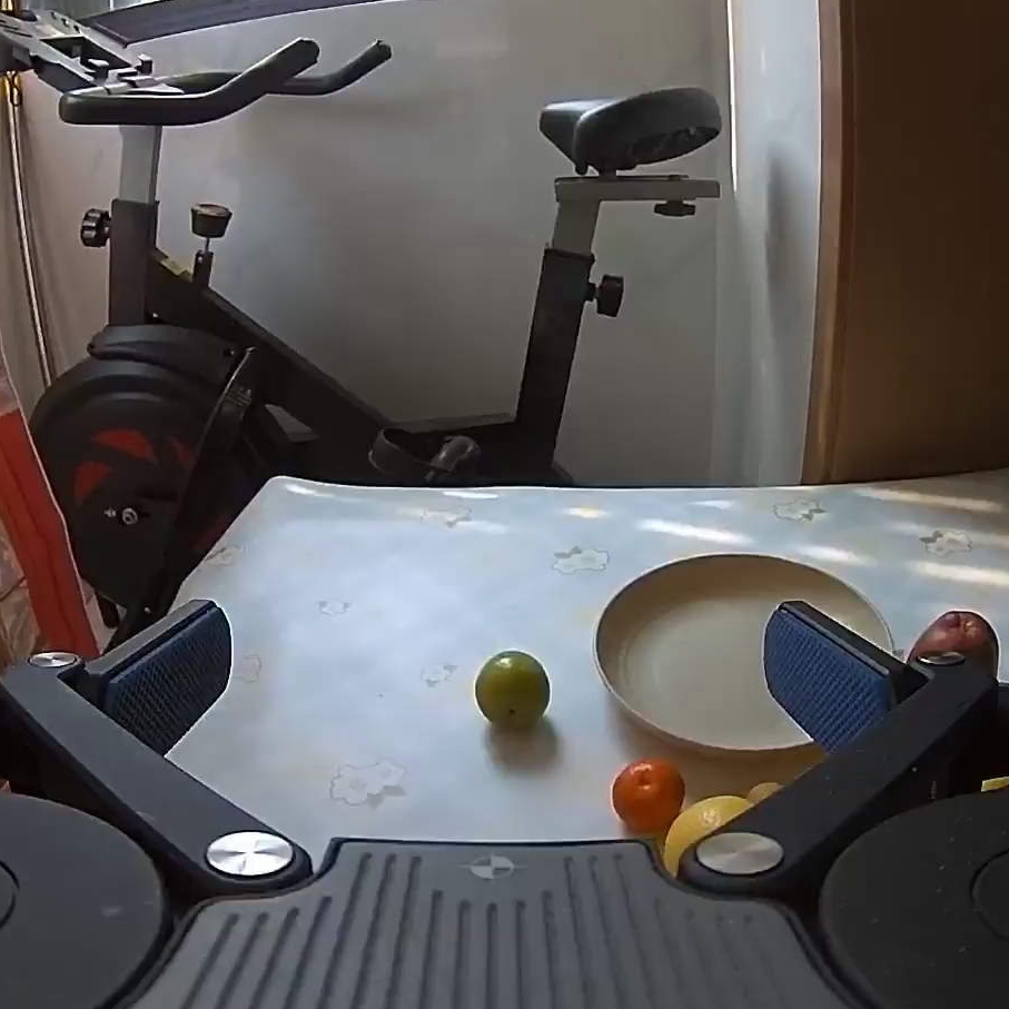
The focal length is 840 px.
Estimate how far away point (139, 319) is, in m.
1.087
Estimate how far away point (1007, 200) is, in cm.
63.9
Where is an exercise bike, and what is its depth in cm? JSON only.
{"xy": [185, 405], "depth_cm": 110.9}
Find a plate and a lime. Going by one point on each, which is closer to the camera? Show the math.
Plate: pixel (679, 641), depth ≈ 54.7 cm
Lime: pixel (512, 691), depth ≈ 47.7 cm
Comparison: 47.7 < 54.7
Closer to the camera: lime
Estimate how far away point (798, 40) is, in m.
0.747
